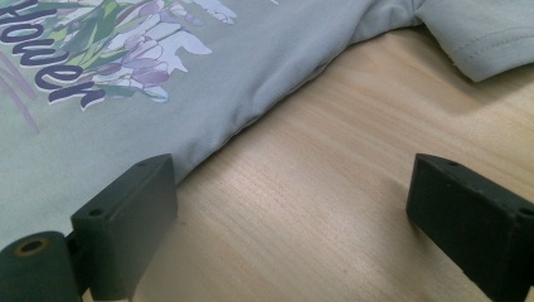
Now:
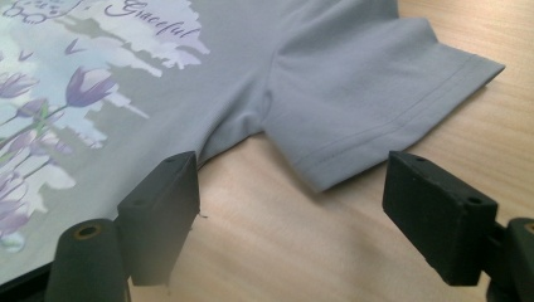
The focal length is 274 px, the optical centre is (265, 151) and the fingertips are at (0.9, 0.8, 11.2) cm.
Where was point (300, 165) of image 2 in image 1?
[467, 49]
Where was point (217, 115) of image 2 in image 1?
[362, 2]
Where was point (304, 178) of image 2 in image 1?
[467, 63]
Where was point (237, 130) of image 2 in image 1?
[382, 19]
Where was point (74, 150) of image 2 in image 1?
[205, 22]
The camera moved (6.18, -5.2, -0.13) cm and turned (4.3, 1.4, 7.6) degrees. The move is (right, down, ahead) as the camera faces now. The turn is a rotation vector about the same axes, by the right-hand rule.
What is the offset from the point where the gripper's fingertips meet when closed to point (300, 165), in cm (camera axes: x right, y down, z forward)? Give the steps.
In image 1: (467, 49)
Lens distortion: small
With the camera's turn undone = (467, 49) rotated by (-4.3, -1.4, -7.6) degrees = (438, 49)
Parallax in x = 438 - 300 = 138 px
Pixels from centre = 438 - 265 = 173 px
Depth = (focal length · move right - pixels from centre · move ahead) / parallax = (274 · 6.18 - 173 · (-0.13)) / 138 = (1693.32 - (-22.49)) / 138 = 1715.81 / 138 = 12.4 cm
Right of the camera = (x - centre x) · depth / focal length = (300 - 265) · 12.4 / 274 = 1.6 cm
Down from the camera = (y - centre y) · depth / focal length = (165 - 151) · 12.4 / 274 = 0.6 cm
Offset = (right, down, depth) - fingertips = (1.6, 0.6, 12.4) - (0.9, 0.8, 11.2) = (0.7, -0.2, 1.2) cm
Between the fingers? maybe
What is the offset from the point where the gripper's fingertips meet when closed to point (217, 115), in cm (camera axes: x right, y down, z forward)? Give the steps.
In image 1: (362, 2)
Lens distortion: small
With the camera's turn undone = (362, 2) rotated by (-4.3, -1.4, -7.6) degrees = (333, 18)
Parallax in x = 333 - 217 = 116 px
Pixels from centre = 333 - 265 = 68 px
Depth = (focal length · move right - pixels from centre · move ahead) / parallax = (274 · 6.18 - 68 · (-0.13)) / 116 = (1693.32 - (-8.84)) / 116 = 1702.16 / 116 = 14.7 cm
Right of the camera = (x - centre x) · depth / focal length = (217 - 265) · 14.7 / 274 = -2.6 cm
Down from the camera = (y - centre y) · depth / focal length = (115 - 151) · 14.7 / 274 = -1.9 cm
Offset = (right, down, depth) - fingertips = (-2.6, -1.9, 14.7) - (0.9, 0.8, 11.2) = (-3.5, -2.7, 3.5) cm
Between the fingers? no
